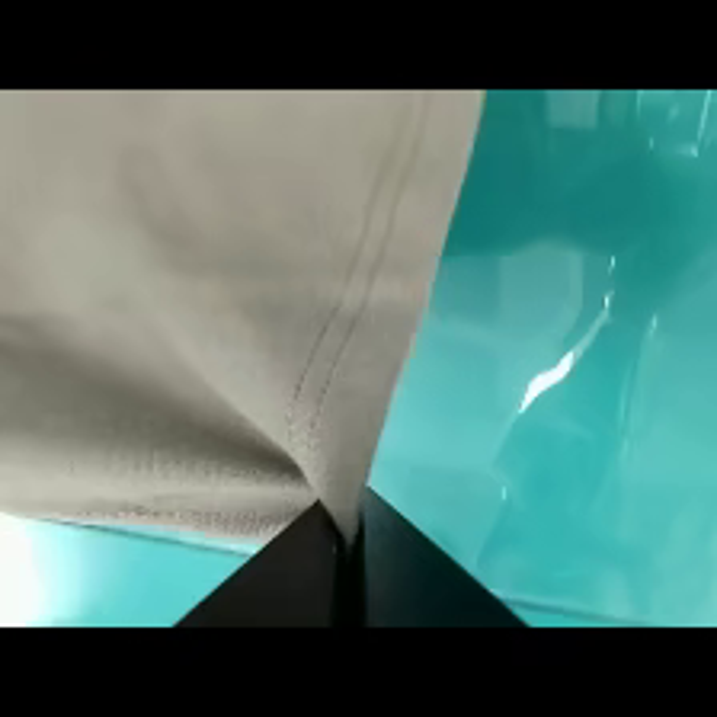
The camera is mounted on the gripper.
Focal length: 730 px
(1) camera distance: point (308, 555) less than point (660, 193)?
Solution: yes
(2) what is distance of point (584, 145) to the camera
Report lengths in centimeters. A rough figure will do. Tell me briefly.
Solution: I'd estimate 21 cm.
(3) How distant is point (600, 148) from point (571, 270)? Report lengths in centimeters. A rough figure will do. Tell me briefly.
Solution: Looks like 4 cm.
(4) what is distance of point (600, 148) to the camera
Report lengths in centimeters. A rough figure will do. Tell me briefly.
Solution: Around 21 cm.
